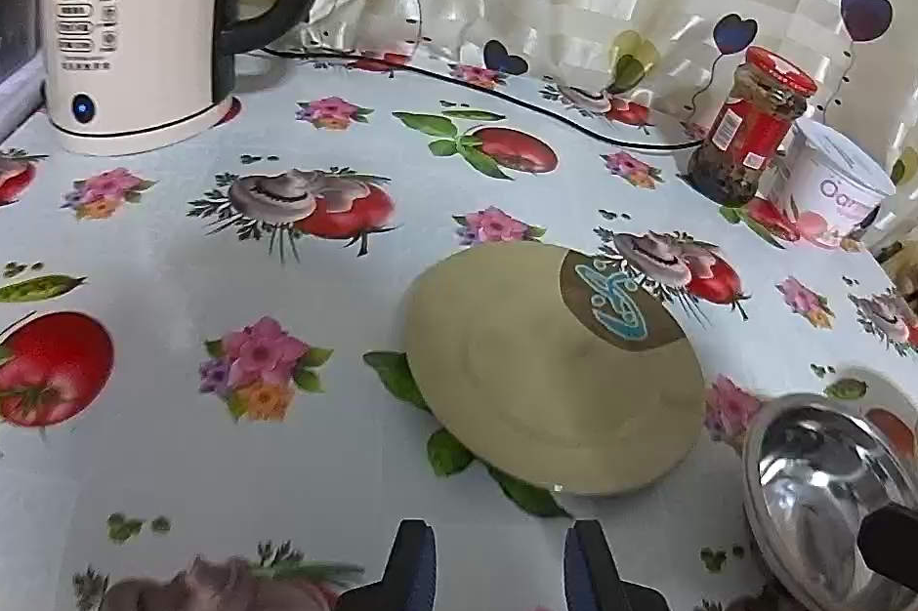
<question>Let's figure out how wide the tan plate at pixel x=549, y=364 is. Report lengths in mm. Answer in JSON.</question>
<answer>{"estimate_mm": 145}</answer>
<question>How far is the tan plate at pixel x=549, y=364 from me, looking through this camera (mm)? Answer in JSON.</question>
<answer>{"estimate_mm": 286}</answer>
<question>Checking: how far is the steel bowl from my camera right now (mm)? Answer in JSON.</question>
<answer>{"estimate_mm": 280}</answer>
